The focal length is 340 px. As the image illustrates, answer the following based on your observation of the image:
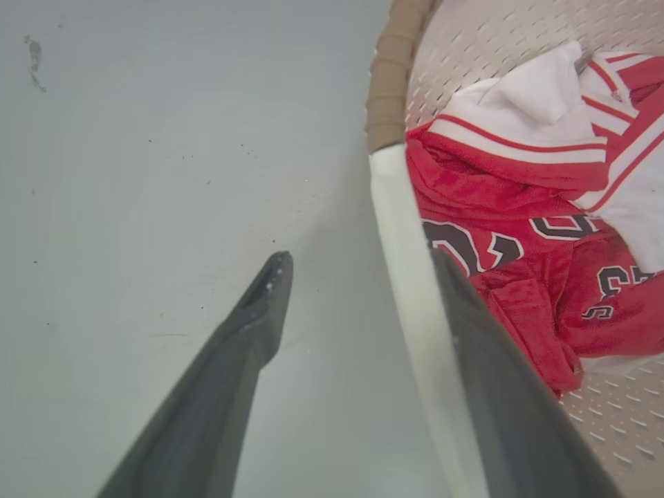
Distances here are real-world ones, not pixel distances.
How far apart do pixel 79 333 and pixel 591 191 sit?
367 millimetres

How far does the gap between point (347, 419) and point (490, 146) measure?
227mm

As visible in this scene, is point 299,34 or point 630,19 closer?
point 630,19

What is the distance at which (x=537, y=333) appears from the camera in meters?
0.215

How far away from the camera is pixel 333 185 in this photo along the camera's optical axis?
262 mm

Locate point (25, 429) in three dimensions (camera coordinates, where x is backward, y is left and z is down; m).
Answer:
(-0.257, 0.219, 0.129)

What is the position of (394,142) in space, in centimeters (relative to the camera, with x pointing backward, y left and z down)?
(-9.7, -1.8, -3.1)

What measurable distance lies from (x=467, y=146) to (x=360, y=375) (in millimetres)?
186

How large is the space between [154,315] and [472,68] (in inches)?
11.07

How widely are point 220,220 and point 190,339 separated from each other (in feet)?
0.300

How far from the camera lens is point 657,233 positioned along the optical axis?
0.194 meters

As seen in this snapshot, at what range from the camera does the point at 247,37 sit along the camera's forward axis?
25.6 centimetres

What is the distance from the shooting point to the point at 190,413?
0.215 ft

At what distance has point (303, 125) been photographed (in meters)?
0.262

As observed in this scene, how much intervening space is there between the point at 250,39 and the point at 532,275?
0.888 ft

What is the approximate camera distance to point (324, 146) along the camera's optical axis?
0.858 feet

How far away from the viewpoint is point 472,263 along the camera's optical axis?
22.8 centimetres

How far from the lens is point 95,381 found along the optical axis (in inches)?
10.46

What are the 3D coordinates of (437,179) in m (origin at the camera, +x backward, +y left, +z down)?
(-0.223, -0.071, -0.047)
